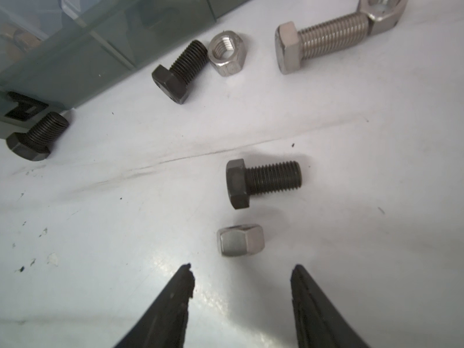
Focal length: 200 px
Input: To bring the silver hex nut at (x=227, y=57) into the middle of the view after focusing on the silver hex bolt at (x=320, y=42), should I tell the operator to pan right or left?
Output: left
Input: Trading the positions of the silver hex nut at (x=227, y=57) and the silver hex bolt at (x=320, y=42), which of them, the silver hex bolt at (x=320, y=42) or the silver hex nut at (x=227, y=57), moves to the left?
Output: the silver hex bolt
